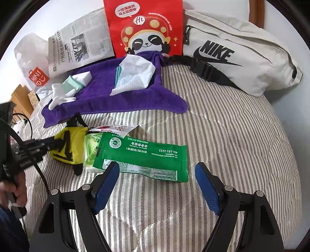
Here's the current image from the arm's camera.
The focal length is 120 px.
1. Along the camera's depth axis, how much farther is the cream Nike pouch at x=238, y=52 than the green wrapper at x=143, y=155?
3.1 centimetres
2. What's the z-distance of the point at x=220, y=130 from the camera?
18.7 centimetres
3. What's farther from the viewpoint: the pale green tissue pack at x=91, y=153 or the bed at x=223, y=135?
The bed
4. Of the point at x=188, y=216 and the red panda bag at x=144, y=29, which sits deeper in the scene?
The red panda bag at x=144, y=29
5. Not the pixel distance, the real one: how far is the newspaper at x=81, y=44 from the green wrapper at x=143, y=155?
42.9 centimetres
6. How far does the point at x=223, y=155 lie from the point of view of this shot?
16.1 centimetres
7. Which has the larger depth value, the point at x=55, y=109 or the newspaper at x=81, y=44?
The newspaper at x=81, y=44
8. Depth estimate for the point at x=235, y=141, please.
17.3 centimetres
